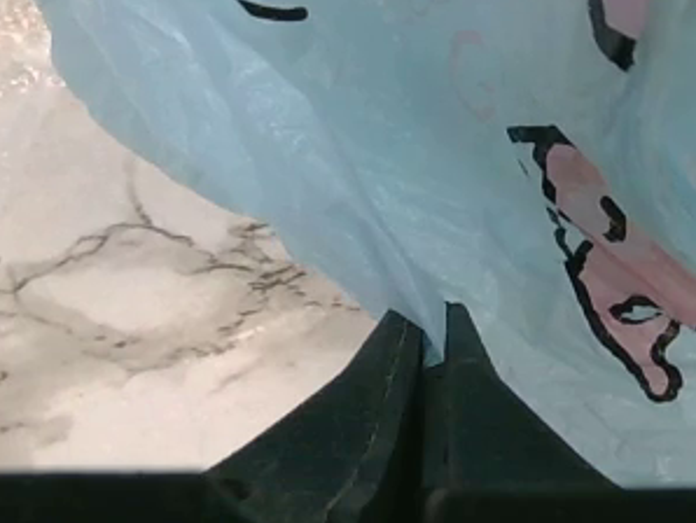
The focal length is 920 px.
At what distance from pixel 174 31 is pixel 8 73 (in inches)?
3.99

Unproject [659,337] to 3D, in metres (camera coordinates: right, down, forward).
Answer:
(0.053, 0.013, 0.151)

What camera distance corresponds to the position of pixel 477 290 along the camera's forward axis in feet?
0.50

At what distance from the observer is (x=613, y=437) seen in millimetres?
163

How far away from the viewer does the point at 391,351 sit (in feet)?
0.39

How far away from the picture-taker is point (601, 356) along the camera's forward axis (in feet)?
0.51

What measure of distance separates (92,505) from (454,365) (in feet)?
0.27

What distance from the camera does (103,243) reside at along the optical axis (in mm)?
251

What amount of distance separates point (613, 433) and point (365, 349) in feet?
0.21

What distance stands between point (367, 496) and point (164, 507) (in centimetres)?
4.1

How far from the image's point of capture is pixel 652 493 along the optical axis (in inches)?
1.27

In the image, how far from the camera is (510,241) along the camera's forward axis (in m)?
0.15

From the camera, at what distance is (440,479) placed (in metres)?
0.08

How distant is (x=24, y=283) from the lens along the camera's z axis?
25.5 centimetres

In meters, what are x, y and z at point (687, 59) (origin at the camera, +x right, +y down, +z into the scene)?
(0.082, -0.049, 0.210)

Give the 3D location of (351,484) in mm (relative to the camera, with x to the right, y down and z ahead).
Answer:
(0, 19, 79)
